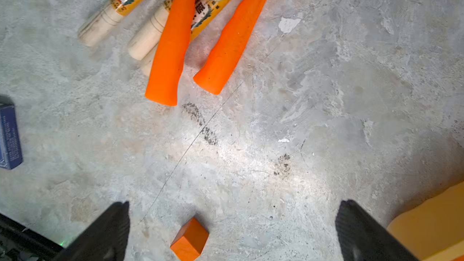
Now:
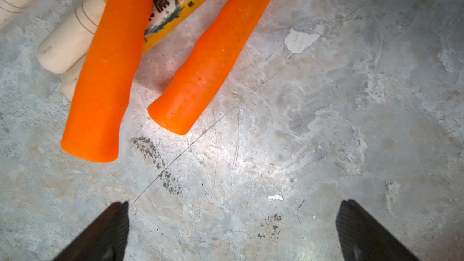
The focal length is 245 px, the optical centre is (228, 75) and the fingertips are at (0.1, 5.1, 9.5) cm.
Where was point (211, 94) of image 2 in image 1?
[233, 64]
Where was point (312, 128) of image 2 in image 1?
[304, 84]
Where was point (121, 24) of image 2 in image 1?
[178, 20]
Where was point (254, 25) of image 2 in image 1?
[257, 16]
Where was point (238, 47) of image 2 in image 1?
[248, 31]
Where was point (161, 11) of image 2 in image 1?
[200, 13]
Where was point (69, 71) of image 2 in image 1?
[145, 57]
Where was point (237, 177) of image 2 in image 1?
[255, 127]
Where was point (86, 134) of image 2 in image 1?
[159, 86]
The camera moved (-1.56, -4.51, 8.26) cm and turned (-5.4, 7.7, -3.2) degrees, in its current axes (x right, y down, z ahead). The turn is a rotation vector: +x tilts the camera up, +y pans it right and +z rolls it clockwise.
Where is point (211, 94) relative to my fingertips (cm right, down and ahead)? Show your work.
Match in image 1: (233, 64)
Lens distortion: small
With the camera's turn undone = (233, 64) rotated by (5.4, -7.7, 3.2) degrees = (201, 40)
Parallax in y = 40 - 94 = -54 px
Pixels from centre = 40 - 75 = -35 px
Depth = (focal length * move down - pixels from centre * move ahead) / parallax = (245 * (-4.51) - (-35) * 8.26) / (-54) = (-1104.95 - (-289.1)) / (-54) = -815.85 / (-54) = 15.1 cm
Right of the camera = (x - centre x) * depth / focal length = (211 - 228) * 15.1 / 245 = -1.0 cm
Down from the camera = (y - centre y) * depth / focal length = (94 - 75) * 15.1 / 245 = 1.2 cm
From the fingertips = (right, down, depth) - fingertips = (-1.0, 1.2, 15.1) - (0.1, 5.1, 9.5) = (-1.1, -3.9, 5.6) cm
Is that point where the fingertips would close? no
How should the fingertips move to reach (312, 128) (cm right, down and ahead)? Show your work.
Match in image 1: (304, 84)
Lens distortion: small
With the camera's turn undone = (304, 84) rotated by (5.4, -7.7, 3.2) degrees = (269, 64)
Parallax in y = 64 - 128 = -64 px
Pixels from centre = 64 - 75 = -11 px
Depth = (focal length * move down - pixels from centre * move ahead) / parallax = (245 * (-4.51) - (-11) * 8.26) / (-64) = (-1104.95 - (-90.86)) / (-64) = -1014.09 / (-64) = 15.8 cm
Right of the camera ≈ 5.5 cm
Down from the camera ≈ 3.2 cm
From the fingertips = (right, down, depth) - fingertips = (5.5, 3.2, 15.8) - (0.1, 5.1, 9.5) = (5.4, -1.9, 6.3) cm
Is that point where the fingertips would close? no
